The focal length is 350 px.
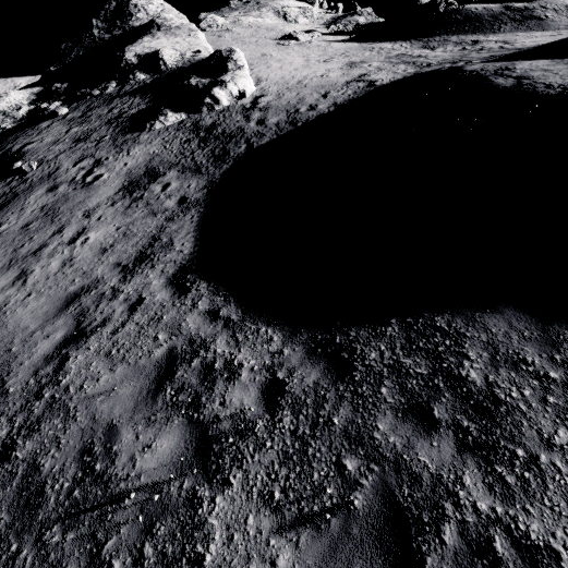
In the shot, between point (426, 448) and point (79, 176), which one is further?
point (79, 176)

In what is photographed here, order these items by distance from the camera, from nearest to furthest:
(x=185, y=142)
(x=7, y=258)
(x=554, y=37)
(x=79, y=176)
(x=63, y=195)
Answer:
(x=7, y=258) < (x=63, y=195) < (x=79, y=176) < (x=185, y=142) < (x=554, y=37)

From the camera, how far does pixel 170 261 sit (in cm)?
880

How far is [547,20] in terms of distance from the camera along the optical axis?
30203mm

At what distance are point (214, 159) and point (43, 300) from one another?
9039 mm

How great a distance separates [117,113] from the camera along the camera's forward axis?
2421cm

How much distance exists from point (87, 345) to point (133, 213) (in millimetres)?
6647

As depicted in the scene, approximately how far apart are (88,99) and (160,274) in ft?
92.2

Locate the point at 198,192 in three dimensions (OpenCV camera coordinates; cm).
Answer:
(-299, -317, 1261)

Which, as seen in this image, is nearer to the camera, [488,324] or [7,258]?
[488,324]

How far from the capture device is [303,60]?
94.1 feet

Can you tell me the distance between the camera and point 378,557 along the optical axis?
3050 millimetres

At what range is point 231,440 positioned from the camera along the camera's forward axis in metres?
4.39

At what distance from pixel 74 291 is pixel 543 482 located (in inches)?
370

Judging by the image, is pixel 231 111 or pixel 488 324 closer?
pixel 488 324

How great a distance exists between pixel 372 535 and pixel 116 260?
8.83 metres

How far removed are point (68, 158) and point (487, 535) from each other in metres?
22.4

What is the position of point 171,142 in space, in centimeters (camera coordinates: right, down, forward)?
(-561, -701, 1812)

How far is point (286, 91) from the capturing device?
21.5 m

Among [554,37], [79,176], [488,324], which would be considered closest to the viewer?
[488,324]

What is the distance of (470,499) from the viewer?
3.24 m

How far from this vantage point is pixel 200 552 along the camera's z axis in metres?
3.44

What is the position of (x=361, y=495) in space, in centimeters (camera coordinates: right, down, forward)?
(81, 223, 350)
